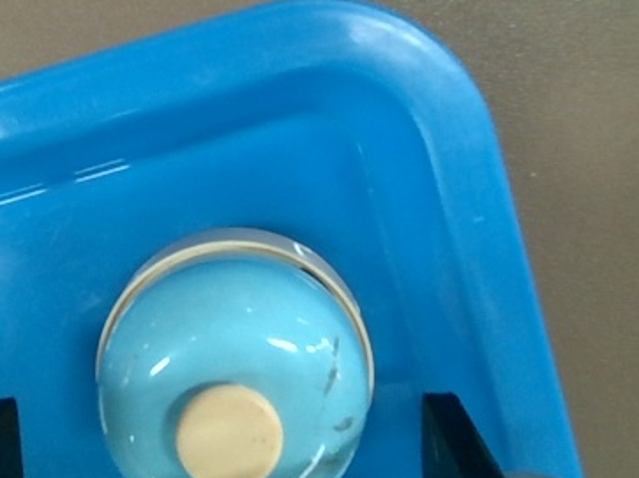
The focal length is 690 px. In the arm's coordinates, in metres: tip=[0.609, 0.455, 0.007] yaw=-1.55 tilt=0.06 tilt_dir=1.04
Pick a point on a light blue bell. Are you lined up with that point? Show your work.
Light blue bell: at (235, 378)
Where the gripper would land: (220, 408)
Gap right in the image ≈ 0.006 m
Gap up in the image ≈ 0.021 m
Image right, in the arm's axes = (cos(yaw), sin(yaw)) = (cos(-1.55), sin(-1.55)) = (0.021, -1.000)
Image up, in the arm's axes = (-sin(yaw), cos(yaw)) = (1.000, 0.021)
Move = gap right × image right + gap up × image up = 0.006 × (0.021, -1.000) + 0.021 × (1.000, 0.021) = (0.021, -0.006) m
Goal = tip + move = (0.609, 0.455) + (0.021, -0.006) = (0.630, 0.449) m
Distance to move = √(0.021² + (-0.006)²) = 0.022 m
Lined up (within 0.02 m)? 0.022 ≥ 0.02, so no
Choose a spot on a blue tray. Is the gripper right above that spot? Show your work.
Blue tray: at (472, 140)
Where the gripper would land: (220, 408)
Gap right in the image ≈ 0.052 m
Gap up in the image ≈ 0.065 m
Image right, in the arm's axes = (cos(yaw), sin(yaw)) = (cos(-1.55), sin(-1.55)) = (0.021, -1.000)
Image up, in the arm's axes = (-sin(yaw), cos(yaw)) = (1.000, 0.021)
Move = gap right × image right + gap up × image up = 0.052 × (0.021, -1.000) + 0.065 × (1.000, 0.021) = (0.066, -0.051) m
Goal = tip + move = (0.609, 0.455) + (0.066, -0.051) = (0.675, 0.404) m
Distance to move = √(0.066² + (-0.051)²) = 0.083 m
Lined up (within 0.02 m)? 0.083 ≥ 0.02, so no
